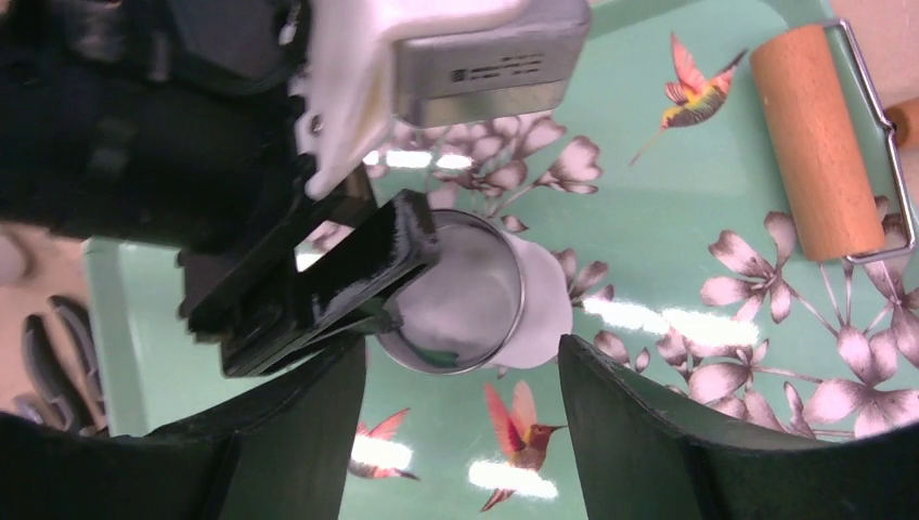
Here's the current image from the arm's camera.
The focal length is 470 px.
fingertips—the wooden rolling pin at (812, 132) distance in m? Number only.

0.191

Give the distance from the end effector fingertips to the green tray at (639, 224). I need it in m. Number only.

0.148

